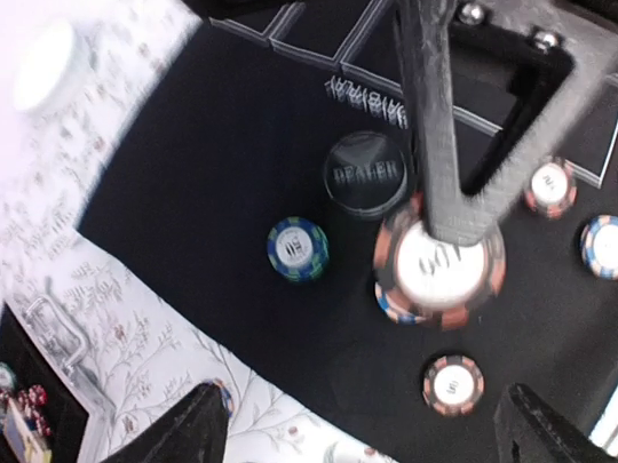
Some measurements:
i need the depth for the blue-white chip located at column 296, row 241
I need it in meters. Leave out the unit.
0.266

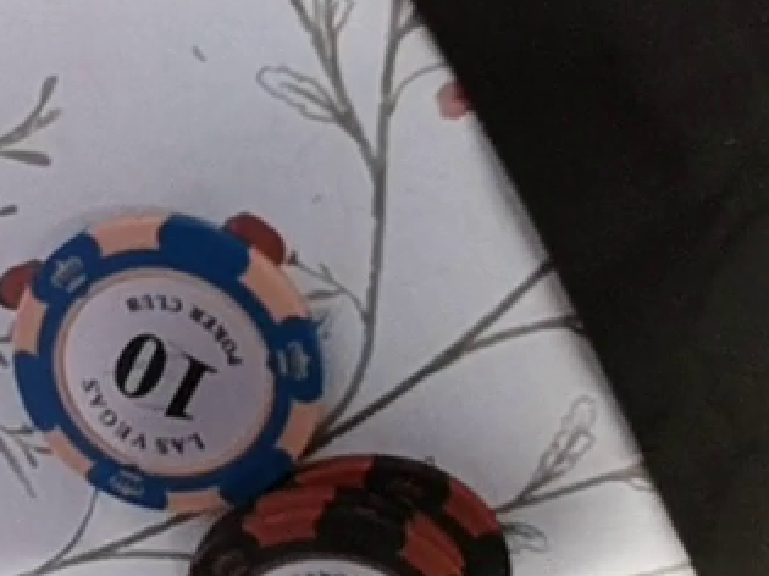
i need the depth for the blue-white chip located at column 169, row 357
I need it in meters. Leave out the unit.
0.099

